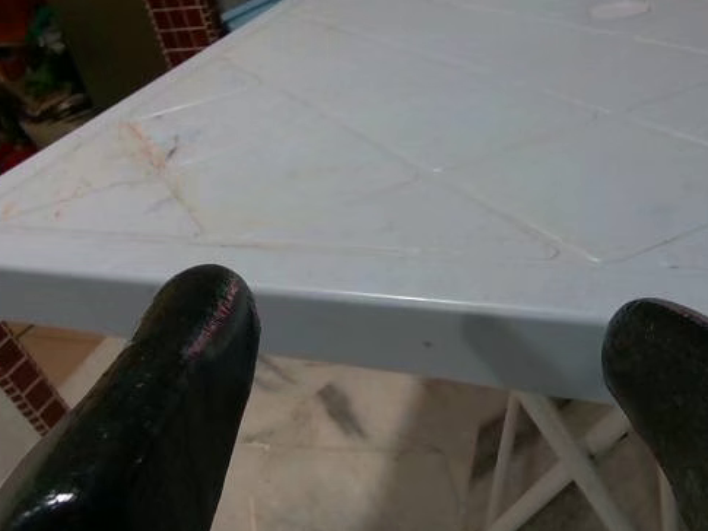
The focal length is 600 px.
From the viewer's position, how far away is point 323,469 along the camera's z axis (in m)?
1.002

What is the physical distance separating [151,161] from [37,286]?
11.6 cm

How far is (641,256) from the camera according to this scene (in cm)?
21.9

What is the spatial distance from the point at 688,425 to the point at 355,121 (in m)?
0.330

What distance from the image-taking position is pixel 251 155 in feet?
1.212

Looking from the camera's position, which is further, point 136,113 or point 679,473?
point 136,113

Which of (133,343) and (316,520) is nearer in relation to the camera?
(133,343)

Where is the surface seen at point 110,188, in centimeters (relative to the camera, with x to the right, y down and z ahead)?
(-14.5, -4.5, 37.0)

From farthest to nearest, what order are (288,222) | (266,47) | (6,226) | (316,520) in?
(316,520)
(266,47)
(6,226)
(288,222)

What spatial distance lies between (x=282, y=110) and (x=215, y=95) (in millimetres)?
84

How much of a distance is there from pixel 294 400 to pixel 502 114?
2.924ft

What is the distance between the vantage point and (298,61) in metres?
0.514

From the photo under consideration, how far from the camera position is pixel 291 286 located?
24.9cm

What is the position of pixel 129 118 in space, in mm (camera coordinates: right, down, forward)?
(-170, -111, 471)

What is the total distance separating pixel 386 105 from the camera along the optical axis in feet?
1.295

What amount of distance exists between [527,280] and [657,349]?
13.7 centimetres

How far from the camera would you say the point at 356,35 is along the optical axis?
552 mm

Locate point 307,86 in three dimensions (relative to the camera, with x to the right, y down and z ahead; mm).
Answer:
(-35, -135, 459)

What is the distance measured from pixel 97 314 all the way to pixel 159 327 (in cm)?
24.7

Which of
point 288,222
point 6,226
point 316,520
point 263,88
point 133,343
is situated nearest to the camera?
point 133,343

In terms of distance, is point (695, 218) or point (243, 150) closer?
point (695, 218)

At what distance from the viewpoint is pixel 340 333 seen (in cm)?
24.8

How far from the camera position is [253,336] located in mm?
100
